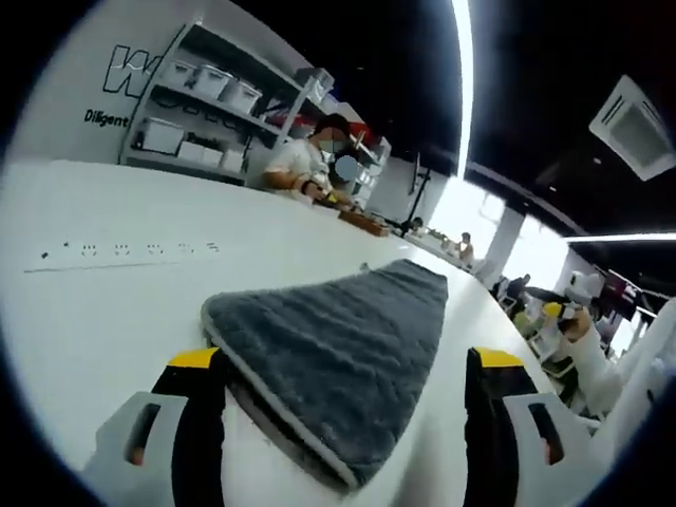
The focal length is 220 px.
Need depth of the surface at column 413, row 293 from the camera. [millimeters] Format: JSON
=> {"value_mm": 411}
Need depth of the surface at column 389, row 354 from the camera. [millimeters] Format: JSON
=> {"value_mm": 191}
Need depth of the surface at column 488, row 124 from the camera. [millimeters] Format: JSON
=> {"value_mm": 2639}
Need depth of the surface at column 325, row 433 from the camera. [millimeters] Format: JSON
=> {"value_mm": 91}
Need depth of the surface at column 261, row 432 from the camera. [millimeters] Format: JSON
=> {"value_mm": 83}
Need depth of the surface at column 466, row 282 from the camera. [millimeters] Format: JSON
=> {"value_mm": 1022}
